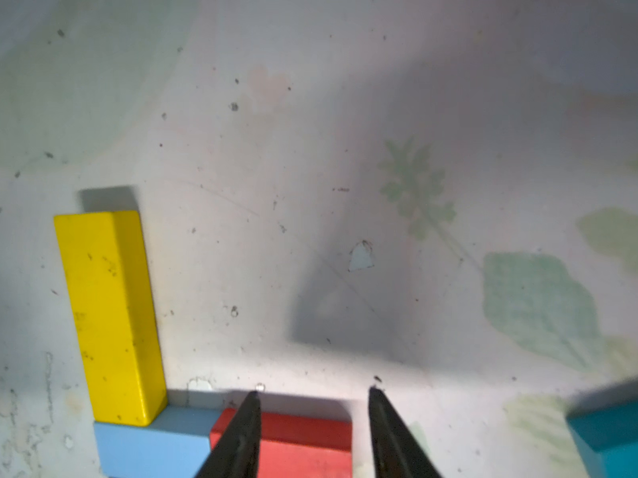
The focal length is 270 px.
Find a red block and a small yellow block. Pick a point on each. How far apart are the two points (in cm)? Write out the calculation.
Red block: at (305, 447), depth: about 10.6 cm
Small yellow block: at (101, 241), depth: about 10.8 cm
Offset across the image: about 11.2 cm
Depth offset = 10.8 - 10.6 = 0.2 cm
Total distance = sqrt(offset across the image^2 + depth offset^2) = sqrt(11.2^2 + 0.2^2) = 11.2 cm
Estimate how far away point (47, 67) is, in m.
0.117
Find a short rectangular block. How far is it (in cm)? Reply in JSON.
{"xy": [167, 449], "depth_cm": 11.9}
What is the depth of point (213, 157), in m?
0.109
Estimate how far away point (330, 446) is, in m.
0.106
